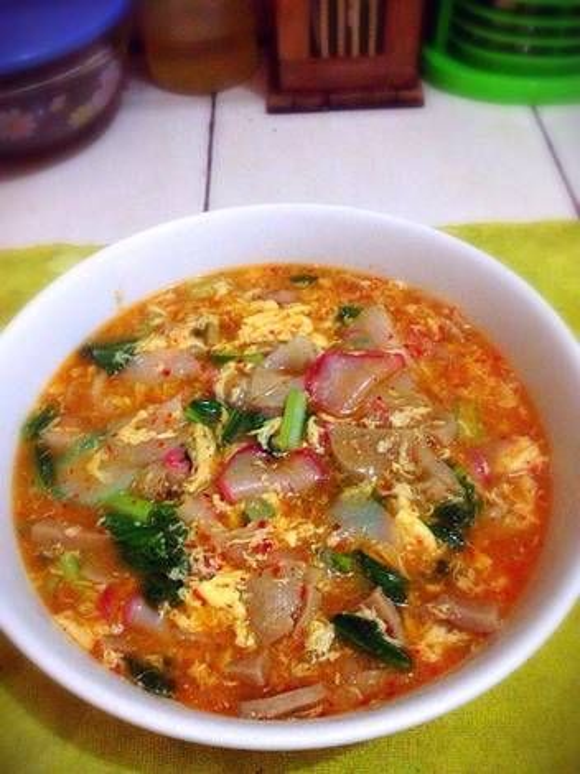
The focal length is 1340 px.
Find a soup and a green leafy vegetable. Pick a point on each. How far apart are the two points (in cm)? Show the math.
Soup: at (282, 493), depth: about 43.2 cm
Green leafy vegetable: at (150, 544), depth: about 41.9 cm
Difference in the image plane: about 4.4 cm
Depth difference = 43.2 - 41.9 = 1.3 cm
Straight-line distance = sqrt(difference in the image plane^2 + depth difference^2) = sqrt(4.4^2 + 1.3^2) = 4.6 cm
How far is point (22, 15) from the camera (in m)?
0.600
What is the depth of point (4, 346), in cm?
44.7
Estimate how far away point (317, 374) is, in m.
0.461
